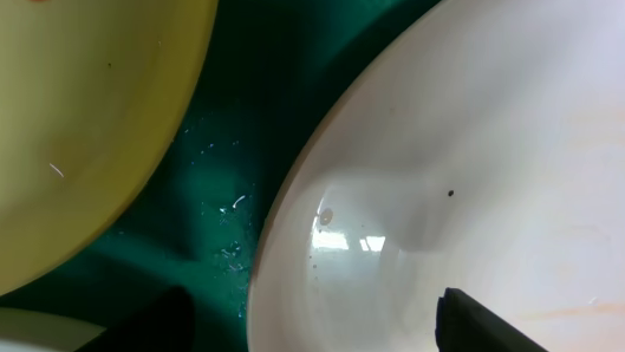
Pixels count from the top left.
1. Is the spot at pixel (23,106) further away from the camera than the spot at pixel (45,282)?
no
2. Is the camera more than 10 cm away from the spot at pixel (167,64)?
no
3. The spot at pixel (23,106) and the spot at pixel (119,247): distance? No need to be exact.
4 cm
4. Determine the distance from the spot at pixel (18,184) to the spot at pixel (533,100). No need to be exact.
12 cm
5. Distance between the spot at pixel (167,64) and the spot at pixel (45,282) please
No need to be exact.
7 cm
6. Can you tell how far the spot at pixel (310,137) is from the camera? No need to be exact.
9 cm
7. Let me know the depth of the spot at pixel (119,247). No need to be exact.
10 cm
8. How far back from the lens is the spot at pixel (533,100)? No need to be exact.
9 cm
